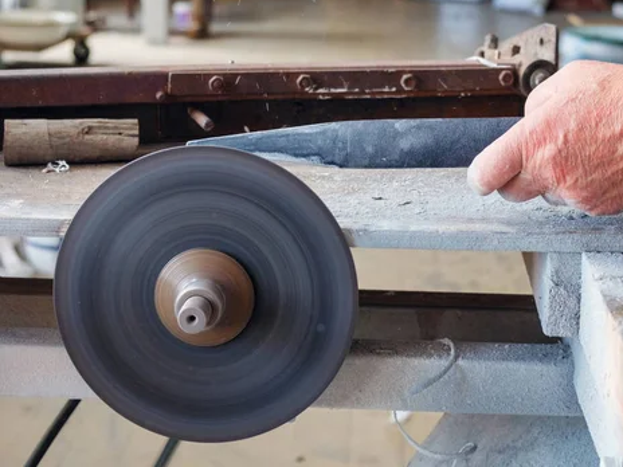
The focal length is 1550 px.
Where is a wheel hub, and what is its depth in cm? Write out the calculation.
Pixel: (204, 297)
Endpoints: (160, 271), (246, 324)
Span in the image = √((246 − 160)² + (324 − 271)²) = 101 px
Physical span ≈ 6.5 cm
Distance = focal length × physical span ÷ span in the image = 1550 × 6.5 ÷ 101 = 99.8 cm
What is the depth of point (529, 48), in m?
1.365
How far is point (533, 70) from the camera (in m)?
1.336
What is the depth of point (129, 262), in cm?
101.6
